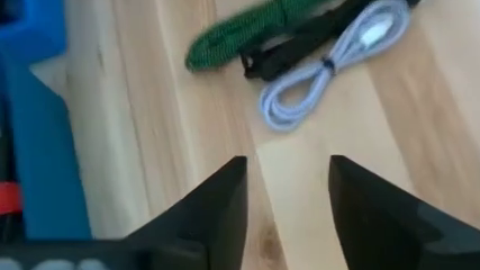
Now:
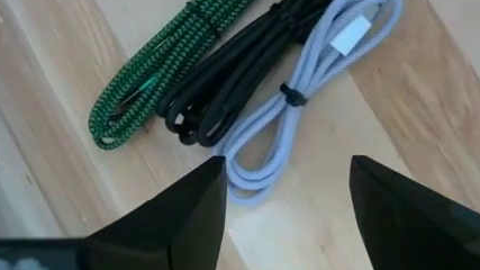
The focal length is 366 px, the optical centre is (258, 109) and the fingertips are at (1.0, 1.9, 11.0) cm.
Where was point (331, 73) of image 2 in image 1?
[354, 58]
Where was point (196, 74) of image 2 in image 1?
[268, 37]
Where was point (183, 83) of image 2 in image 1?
[259, 41]
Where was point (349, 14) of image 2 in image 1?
[372, 20]
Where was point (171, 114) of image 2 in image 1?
[244, 57]
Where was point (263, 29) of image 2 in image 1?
[318, 22]
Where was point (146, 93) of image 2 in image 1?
[230, 44]
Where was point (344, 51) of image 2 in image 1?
[366, 44]
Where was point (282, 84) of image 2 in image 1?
[323, 55]
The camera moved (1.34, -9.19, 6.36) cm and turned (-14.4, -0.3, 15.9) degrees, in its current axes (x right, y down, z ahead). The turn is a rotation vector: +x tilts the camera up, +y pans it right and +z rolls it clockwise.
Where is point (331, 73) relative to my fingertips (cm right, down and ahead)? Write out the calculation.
Match in image 1: (354, 58)
Lens distortion: small
Without the rotation = (354, 58) rotated by (14.4, 0.3, -15.9) degrees = (331, -68)
Disparity in y = -68 - 73 = -141 px
Pixels from centre = -68 - 109 = -177 px
Depth = (focal length × move down - pixels from centre × move ahead) / disparity = (366 × (-9.19) - (-177) × 6.36) / (-141) = (-3363.54 - (-1125.72)) / (-141) = -2237.82 / (-141) = 15.9 cm
Right of the camera = (x - centre x) × depth / focal length = (331 - 258) × 15.9 / 366 = 3.2 cm
Down from the camera = (y - centre y) × depth / focal length = (73 - 109) × 15.9 / 366 = -1.6 cm
Offset = (right, down, depth) - fingertips = (3.2, -1.6, 15.9) - (1.0, 1.9, 11.0) = (2.2, -3.5, 4.9) cm
Would closing now pinch that exact spot? no
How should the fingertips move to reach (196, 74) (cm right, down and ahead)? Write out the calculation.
Match in image 1: (268, 37)
Lens distortion: small
Without the rotation = (268, 37) rotated by (14.4, 0.3, -15.9) degrees = (236, -65)
Disparity in y = -65 - 74 = -139 px
Pixels from centre = -65 - 109 = -174 px
Depth = (focal length × move down - pixels from centre × move ahead) / disparity = (366 × (-9.19) - (-174) × 6.36) / (-139) = (-3363.54 - (-1106.64)) / (-139) = -2256.9 / (-139) = 16.2 cm
Right of the camera = (x - centre x) × depth / focal length = (196 - 258) × 16.2 / 366 = -2.7 cm
Down from the camera = (y - centre y) × depth / focal length = (74 - 109) × 16.2 / 366 = -1.5 cm
Offset = (right, down, depth) - fingertips = (-2.7, -1.5, 16.2) - (1.0, 1.9, 11.0) = (-3.7, -3.4, 5.2) cm
Would closing now pinch that exact spot? no
